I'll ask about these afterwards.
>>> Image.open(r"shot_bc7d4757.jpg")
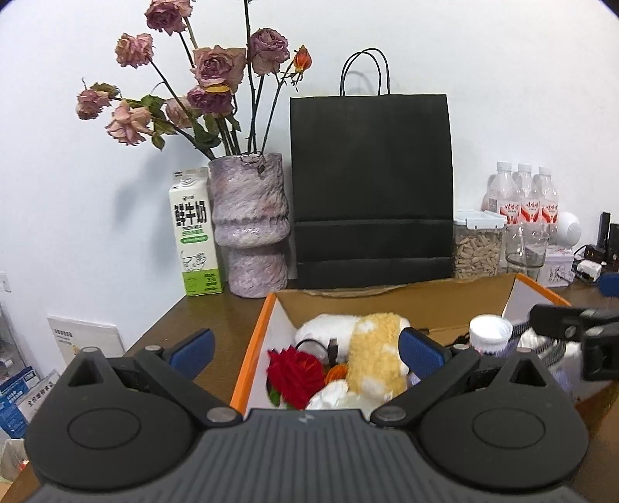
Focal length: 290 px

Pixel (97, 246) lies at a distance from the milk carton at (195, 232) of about 16 inches.
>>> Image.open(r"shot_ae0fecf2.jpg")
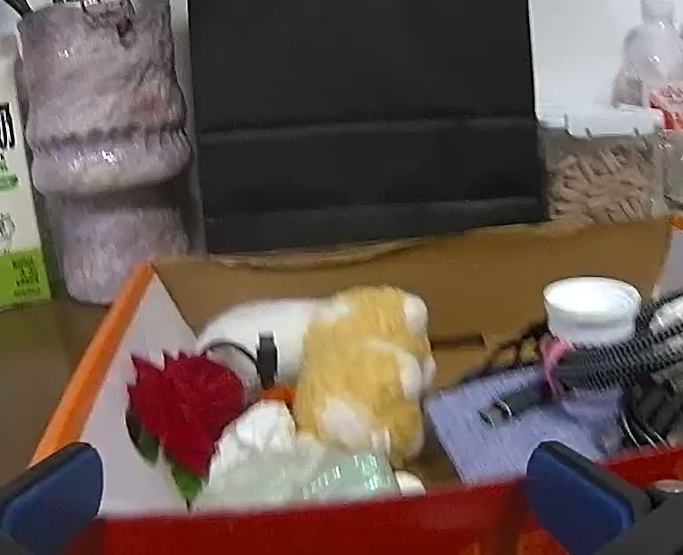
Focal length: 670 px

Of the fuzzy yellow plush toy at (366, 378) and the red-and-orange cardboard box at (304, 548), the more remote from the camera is the fuzzy yellow plush toy.
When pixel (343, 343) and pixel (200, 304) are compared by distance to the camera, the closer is pixel (343, 343).
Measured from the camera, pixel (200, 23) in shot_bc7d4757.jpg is 18 inches away.
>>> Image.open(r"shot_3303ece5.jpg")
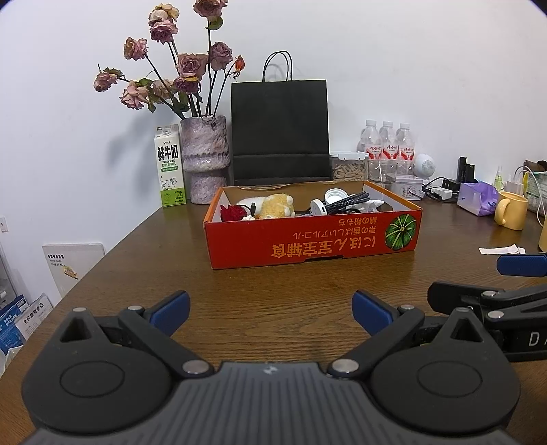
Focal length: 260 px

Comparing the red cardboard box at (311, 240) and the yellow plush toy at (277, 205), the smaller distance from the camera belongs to the red cardboard box.
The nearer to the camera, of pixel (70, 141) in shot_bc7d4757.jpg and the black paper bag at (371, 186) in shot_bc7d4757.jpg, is the black paper bag at (371, 186) in shot_bc7d4757.jpg.
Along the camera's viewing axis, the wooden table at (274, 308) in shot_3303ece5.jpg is 11 inches out.
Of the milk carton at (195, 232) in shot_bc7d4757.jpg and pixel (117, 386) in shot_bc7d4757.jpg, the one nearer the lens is pixel (117, 386) in shot_bc7d4757.jpg.
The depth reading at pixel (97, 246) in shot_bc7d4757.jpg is 25 inches.
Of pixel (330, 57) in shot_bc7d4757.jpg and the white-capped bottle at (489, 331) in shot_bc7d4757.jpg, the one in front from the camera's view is the white-capped bottle at (489, 331) in shot_bc7d4757.jpg.
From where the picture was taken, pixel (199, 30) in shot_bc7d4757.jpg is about 18 inches away.
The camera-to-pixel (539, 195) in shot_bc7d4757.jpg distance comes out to 18 inches.
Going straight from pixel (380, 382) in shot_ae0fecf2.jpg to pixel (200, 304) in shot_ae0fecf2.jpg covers 6 inches.
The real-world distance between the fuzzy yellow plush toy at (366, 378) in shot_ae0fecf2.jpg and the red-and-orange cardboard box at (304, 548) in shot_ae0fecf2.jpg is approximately 4 inches.
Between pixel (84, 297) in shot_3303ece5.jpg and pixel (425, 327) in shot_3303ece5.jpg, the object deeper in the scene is pixel (84, 297) in shot_3303ece5.jpg.
